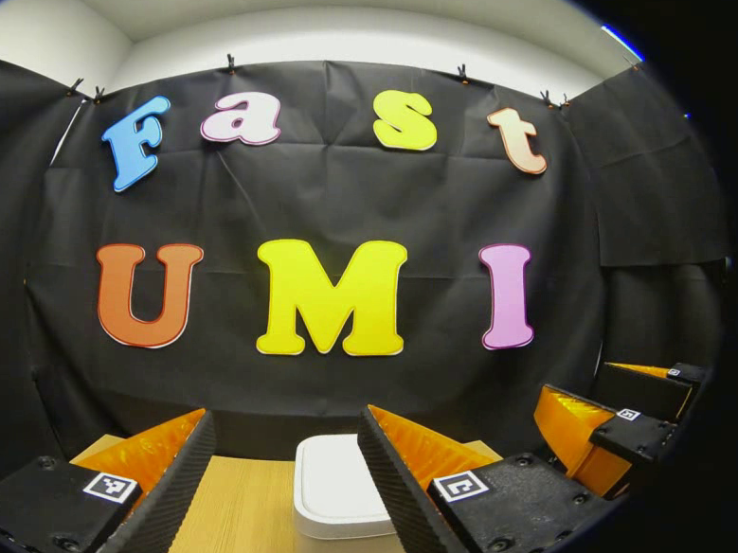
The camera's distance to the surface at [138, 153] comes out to 60.7 centimetres.
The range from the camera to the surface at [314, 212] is 70.8 centimetres.
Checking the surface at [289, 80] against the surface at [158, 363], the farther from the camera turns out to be the surface at [289, 80].
